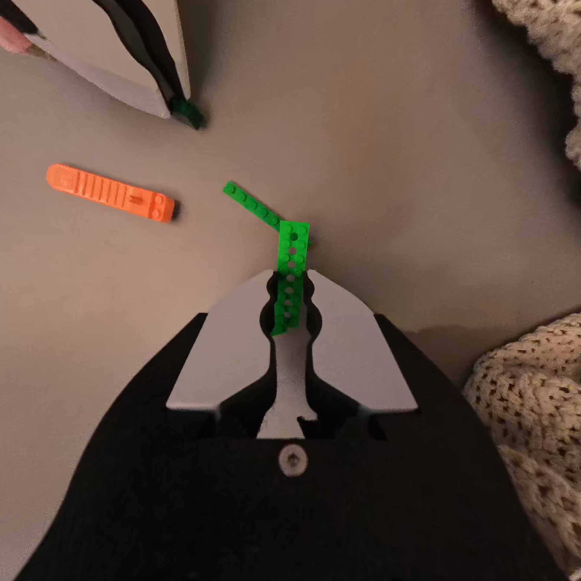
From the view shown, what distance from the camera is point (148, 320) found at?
16.6 centimetres

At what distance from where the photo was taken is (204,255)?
0.527 feet

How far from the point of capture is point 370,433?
0.063 metres

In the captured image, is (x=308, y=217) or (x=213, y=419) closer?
(x=213, y=419)

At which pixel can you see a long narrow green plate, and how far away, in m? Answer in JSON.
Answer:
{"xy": [251, 206], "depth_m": 0.152}

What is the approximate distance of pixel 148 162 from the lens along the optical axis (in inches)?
5.89

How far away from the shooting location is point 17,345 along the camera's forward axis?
0.164m

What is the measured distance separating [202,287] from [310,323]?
0.298 feet

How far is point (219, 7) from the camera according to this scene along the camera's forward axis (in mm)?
138

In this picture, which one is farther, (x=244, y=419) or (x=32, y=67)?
(x=32, y=67)

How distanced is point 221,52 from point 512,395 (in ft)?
0.888

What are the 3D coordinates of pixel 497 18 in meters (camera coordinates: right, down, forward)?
(0.123, -0.161, 0.145)

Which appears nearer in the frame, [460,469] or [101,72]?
[460,469]

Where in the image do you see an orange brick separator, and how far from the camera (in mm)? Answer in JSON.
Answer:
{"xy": [110, 193], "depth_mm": 145}

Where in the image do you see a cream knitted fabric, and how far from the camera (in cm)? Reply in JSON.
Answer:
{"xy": [531, 408], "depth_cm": 14.2}

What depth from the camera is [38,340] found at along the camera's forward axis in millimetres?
164

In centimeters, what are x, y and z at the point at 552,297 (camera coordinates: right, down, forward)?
(19.0, 0.5, 17.6)

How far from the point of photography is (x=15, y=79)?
138 millimetres

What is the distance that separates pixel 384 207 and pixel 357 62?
3.38 inches

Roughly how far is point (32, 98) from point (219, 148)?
0.108 m
